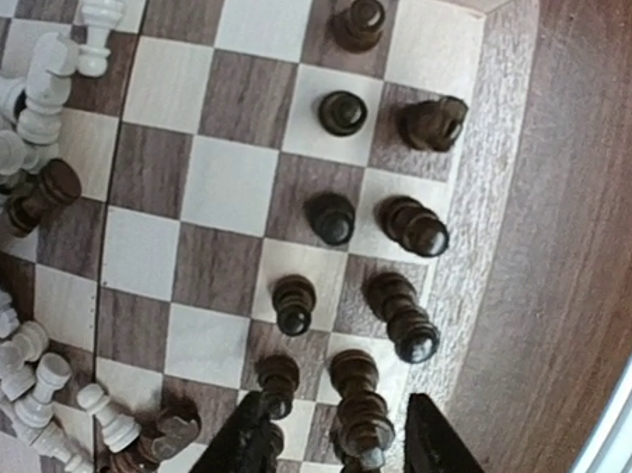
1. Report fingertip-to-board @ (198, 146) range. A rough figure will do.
0.10 m.
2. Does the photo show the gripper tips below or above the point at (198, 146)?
Below.
